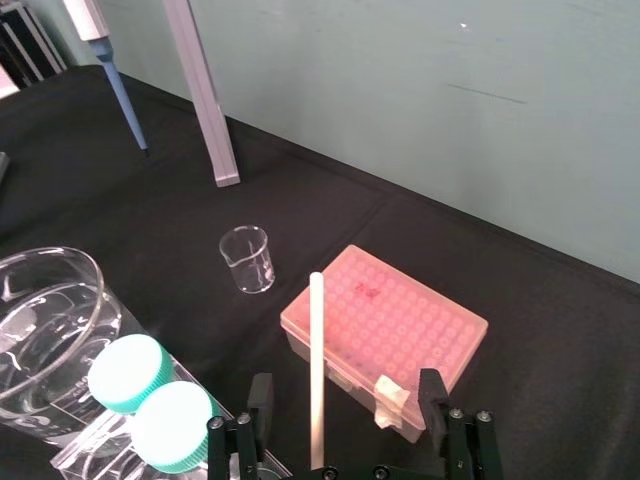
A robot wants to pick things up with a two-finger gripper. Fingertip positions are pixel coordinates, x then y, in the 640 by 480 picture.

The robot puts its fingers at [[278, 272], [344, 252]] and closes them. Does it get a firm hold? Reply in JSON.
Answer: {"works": false, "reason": "finger_hits_object"}

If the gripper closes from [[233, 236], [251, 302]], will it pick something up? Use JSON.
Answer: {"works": true}

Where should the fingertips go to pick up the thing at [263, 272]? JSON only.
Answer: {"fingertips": [[217, 276], [283, 253]]}

